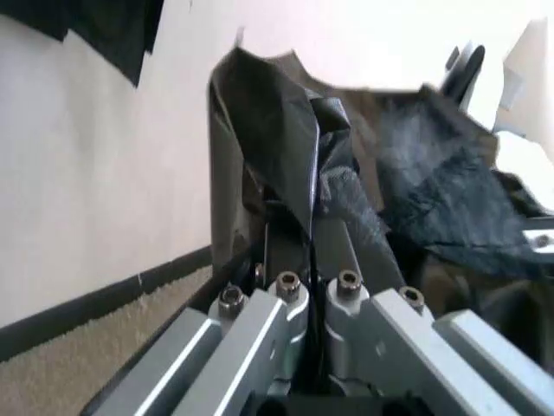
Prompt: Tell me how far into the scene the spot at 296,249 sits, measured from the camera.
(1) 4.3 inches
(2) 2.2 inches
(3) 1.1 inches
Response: (1) 4.3 inches

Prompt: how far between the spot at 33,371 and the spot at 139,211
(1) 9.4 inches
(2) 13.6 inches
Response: (1) 9.4 inches

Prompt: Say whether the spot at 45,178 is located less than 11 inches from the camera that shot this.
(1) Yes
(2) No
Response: (2) No

